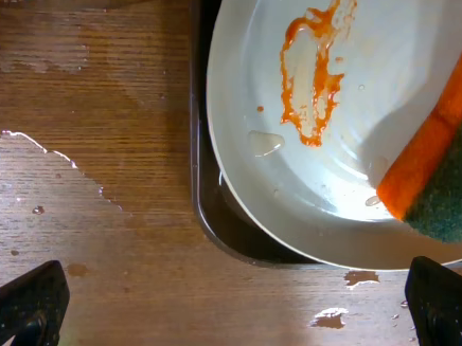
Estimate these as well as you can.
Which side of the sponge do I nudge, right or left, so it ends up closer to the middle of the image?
Right
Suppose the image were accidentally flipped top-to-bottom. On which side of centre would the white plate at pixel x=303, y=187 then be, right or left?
Right
